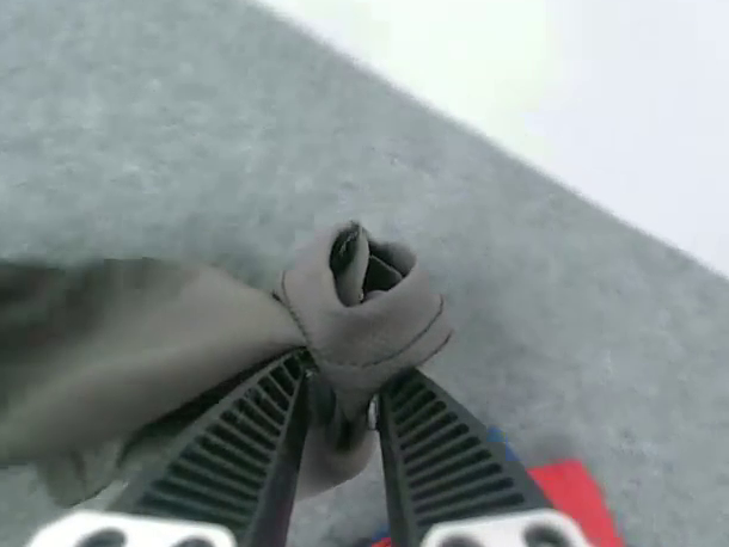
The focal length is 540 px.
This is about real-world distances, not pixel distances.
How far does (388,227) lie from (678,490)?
28.4 cm

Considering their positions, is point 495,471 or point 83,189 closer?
point 495,471

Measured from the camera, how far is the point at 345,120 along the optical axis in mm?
402

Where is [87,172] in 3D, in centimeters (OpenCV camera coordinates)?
(-17.2, -6.3, 34.0)

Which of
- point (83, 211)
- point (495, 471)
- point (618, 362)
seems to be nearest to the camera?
point (495, 471)

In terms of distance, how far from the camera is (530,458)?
36.9 cm

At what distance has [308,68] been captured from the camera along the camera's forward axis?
40.5 centimetres

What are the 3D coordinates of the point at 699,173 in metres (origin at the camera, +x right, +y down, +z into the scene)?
(0.255, -0.076, 0.411)

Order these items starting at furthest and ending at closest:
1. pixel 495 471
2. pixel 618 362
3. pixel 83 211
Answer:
1. pixel 618 362
2. pixel 83 211
3. pixel 495 471

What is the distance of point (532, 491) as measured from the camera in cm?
8.5

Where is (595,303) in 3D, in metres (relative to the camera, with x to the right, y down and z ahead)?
(0.179, 0.023, 0.419)

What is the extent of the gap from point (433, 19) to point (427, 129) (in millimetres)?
79

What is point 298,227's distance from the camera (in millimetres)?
368

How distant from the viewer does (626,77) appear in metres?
0.374

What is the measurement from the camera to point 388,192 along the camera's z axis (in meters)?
0.396

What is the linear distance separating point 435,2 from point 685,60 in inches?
6.77

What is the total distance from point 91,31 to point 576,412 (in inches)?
16.77

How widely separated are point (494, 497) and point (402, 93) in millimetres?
381

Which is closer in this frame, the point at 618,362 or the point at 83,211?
the point at 83,211

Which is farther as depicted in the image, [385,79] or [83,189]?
[385,79]

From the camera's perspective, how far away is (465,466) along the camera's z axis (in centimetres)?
9.4

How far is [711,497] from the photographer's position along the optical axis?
15.79 inches
